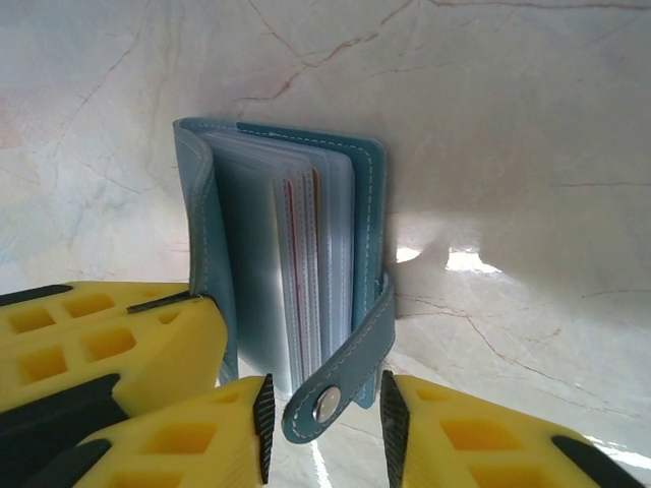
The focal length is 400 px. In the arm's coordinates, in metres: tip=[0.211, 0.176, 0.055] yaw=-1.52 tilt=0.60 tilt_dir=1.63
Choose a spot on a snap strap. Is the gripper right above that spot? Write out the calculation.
Snap strap: pixel (351, 351)
Where the gripper would land: (359, 358)
Offset right in the image ≈ -0.003 m
Offset up in the image ≈ -0.001 m
Image right, in the arm's axes = (cos(yaw), sin(yaw)) = (cos(-1.52), sin(-1.52)) = (0.051, -0.999)
Image up, in the arm's axes = (-sin(yaw), cos(yaw)) = (0.999, 0.051)
Move = offset right · image right + offset up · image up = -0.003 · (0.051, -0.999) + (-0.001) · (0.999, 0.051) = (-0.001, 0.003) m
Target = tip + move = (0.211, 0.176) + (-0.001, 0.003) = (0.210, 0.179) m
Distance to move = √((-0.001)² + 0.003²) = 0.003 m
Lined up (within 0.02 m)? 0.003 < 0.02, so yes
